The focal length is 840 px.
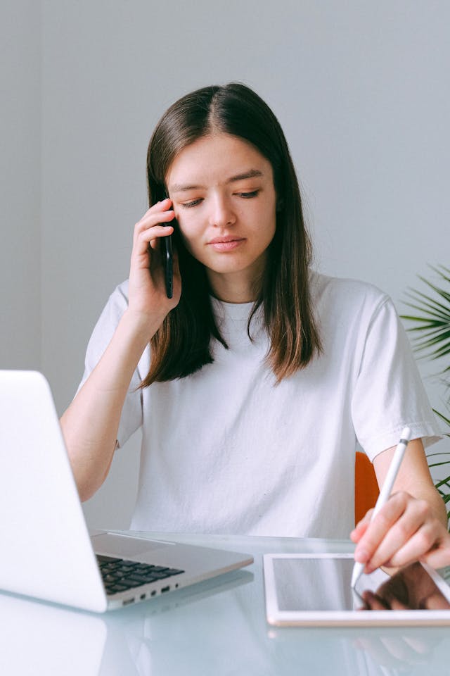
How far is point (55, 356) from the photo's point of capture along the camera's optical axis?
3195 millimetres

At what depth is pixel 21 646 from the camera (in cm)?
71

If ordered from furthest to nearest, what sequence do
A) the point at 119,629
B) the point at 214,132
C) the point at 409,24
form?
1. the point at 409,24
2. the point at 214,132
3. the point at 119,629

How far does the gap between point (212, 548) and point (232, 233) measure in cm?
56

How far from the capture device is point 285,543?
1.16 m

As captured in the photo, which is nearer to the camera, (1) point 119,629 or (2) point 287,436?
(1) point 119,629

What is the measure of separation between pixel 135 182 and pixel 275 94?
0.60m

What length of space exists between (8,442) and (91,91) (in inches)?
104

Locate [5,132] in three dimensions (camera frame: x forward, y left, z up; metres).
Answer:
(2.96, 0.77, 0.72)

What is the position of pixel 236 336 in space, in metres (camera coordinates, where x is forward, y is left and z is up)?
(1.57, -0.02, 0.00)

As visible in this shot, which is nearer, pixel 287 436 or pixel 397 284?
pixel 287 436

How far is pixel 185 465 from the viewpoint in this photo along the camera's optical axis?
4.99ft

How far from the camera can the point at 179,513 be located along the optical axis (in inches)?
59.0

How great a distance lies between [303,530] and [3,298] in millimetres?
1809

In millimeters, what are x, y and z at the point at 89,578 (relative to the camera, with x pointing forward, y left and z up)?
(746, 120, -213)

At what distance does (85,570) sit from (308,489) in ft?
2.61

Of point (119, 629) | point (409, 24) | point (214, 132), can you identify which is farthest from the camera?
point (409, 24)

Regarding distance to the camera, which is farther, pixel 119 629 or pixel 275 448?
pixel 275 448

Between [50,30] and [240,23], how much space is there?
0.73 meters

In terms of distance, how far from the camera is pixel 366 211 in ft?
9.62

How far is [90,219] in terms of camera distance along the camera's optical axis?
318 cm

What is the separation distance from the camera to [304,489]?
4.89ft

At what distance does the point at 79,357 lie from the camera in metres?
3.19
